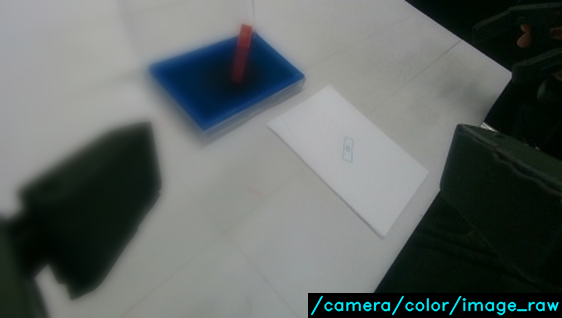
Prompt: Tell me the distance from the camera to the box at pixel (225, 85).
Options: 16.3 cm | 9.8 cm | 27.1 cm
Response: 27.1 cm

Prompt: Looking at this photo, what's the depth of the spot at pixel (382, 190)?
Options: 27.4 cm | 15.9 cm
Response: 27.4 cm

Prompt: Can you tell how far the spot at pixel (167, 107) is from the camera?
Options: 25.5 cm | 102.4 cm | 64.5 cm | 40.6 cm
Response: 25.5 cm

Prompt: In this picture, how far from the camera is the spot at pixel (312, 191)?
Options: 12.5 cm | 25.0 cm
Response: 25.0 cm

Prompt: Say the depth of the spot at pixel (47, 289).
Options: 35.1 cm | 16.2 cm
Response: 16.2 cm

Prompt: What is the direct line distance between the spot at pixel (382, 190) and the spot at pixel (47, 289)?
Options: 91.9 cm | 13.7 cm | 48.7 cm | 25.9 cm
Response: 25.9 cm

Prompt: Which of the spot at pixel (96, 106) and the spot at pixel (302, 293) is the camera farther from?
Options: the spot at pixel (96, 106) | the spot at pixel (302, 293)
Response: the spot at pixel (96, 106)

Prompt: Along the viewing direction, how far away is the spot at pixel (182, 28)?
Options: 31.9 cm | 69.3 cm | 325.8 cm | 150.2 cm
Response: 31.9 cm

